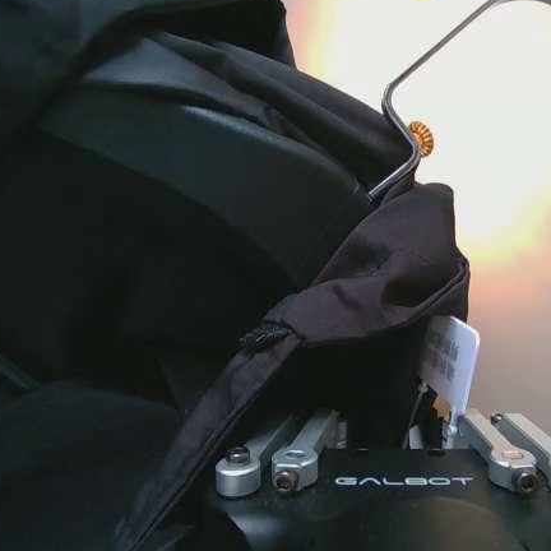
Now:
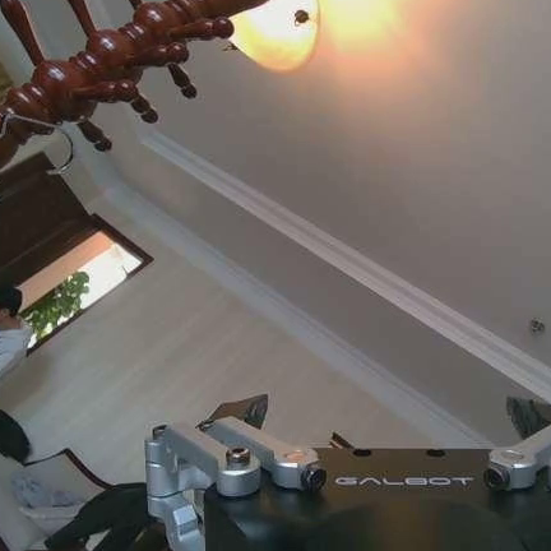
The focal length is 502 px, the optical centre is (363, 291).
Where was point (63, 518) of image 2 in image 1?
out of view
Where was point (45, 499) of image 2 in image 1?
out of view
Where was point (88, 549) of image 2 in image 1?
out of view
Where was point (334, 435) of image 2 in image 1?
out of view
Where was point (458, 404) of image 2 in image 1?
out of view
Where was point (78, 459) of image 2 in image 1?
out of view
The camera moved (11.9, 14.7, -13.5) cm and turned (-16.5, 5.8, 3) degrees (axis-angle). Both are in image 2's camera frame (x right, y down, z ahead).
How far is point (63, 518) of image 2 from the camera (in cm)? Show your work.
Same point in image 1: out of view, so can't triangulate
Depth by eye ≈ 263.8 cm
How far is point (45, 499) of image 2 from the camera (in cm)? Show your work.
Same point in image 1: out of view, so can't triangulate
Depth by eye ≈ 280.2 cm
